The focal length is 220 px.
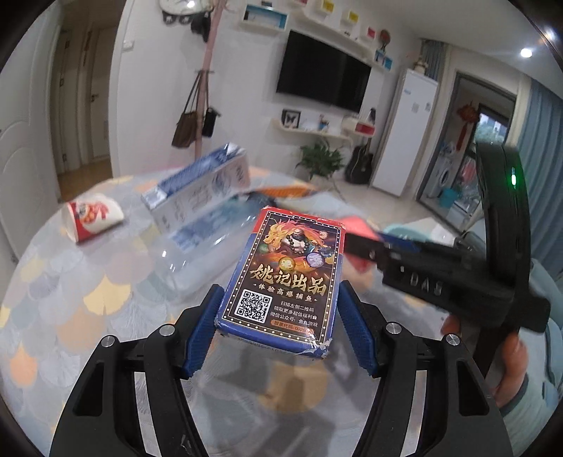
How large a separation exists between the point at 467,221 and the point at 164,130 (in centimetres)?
434.2

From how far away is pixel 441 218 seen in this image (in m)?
2.556

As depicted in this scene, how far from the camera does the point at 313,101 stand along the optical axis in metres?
1.831

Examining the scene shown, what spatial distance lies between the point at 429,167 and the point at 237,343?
3335 millimetres

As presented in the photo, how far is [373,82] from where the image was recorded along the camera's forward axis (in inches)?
76.92

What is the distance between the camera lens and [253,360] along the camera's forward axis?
0.147 m

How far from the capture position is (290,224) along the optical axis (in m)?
0.139

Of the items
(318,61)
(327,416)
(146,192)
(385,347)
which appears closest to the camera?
(385,347)

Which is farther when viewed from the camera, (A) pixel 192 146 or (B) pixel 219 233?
(A) pixel 192 146

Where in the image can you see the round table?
(88, 316)

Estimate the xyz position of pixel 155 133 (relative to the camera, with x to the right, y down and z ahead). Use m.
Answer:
(-0.983, -0.772, 1.343)

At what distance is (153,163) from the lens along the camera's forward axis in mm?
1481

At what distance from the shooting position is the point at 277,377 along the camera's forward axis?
0.139 m

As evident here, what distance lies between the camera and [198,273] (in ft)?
0.688

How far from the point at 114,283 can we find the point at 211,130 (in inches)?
57.18

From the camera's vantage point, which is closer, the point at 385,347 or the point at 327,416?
the point at 385,347

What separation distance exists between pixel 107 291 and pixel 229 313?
0.158 metres

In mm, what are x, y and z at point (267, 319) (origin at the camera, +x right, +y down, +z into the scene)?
(-7, 42, 99)
